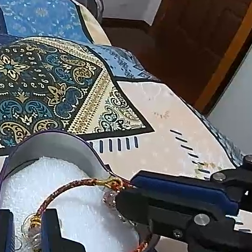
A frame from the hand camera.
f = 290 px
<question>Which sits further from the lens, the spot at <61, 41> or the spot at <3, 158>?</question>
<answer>the spot at <61, 41></answer>
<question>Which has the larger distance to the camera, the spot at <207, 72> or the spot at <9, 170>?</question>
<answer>the spot at <207, 72></answer>
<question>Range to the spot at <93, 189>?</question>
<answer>17.3 centimeters</answer>
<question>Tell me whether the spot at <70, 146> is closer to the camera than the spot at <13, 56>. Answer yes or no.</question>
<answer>yes</answer>
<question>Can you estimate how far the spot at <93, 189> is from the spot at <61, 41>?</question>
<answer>22.8 centimeters</answer>
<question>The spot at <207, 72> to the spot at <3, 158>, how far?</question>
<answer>187.5 centimeters</answer>
